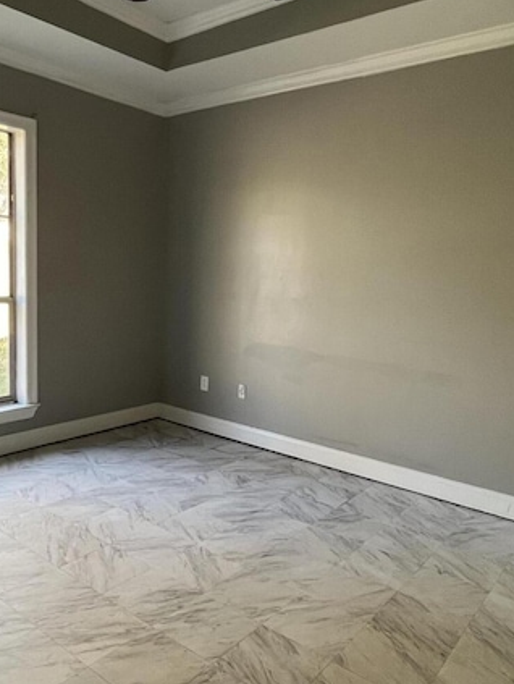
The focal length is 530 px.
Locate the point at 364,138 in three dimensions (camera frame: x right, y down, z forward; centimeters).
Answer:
(66, -130, 345)

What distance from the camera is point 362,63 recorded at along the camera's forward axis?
337 cm

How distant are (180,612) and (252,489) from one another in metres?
1.25

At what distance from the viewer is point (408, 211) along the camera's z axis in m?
3.33

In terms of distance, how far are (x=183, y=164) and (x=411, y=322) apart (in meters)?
2.30

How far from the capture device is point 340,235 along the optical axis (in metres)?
3.60

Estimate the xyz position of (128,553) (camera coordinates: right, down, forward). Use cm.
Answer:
(-62, 99, 246)

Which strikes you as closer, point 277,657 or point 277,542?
point 277,657

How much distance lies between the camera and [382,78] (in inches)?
132

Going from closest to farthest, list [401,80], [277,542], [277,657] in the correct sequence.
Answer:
1. [277,657]
2. [277,542]
3. [401,80]

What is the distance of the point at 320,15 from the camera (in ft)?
9.66

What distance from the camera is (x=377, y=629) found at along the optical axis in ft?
6.80

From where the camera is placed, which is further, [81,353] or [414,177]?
[81,353]

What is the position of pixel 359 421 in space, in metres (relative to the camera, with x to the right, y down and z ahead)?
(0.65, 0.52, 3.61)

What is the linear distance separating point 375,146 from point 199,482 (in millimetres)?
2384

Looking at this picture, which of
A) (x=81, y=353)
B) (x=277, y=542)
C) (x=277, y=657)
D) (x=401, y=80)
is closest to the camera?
(x=277, y=657)

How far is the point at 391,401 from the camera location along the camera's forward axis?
11.4ft

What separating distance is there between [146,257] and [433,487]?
9.15 ft

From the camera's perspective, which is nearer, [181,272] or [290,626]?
[290,626]

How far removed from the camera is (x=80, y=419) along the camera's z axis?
4051 mm

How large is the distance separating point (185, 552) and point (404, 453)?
1.60m

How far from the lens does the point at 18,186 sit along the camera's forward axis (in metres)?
3.50

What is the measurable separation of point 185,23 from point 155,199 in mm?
1387
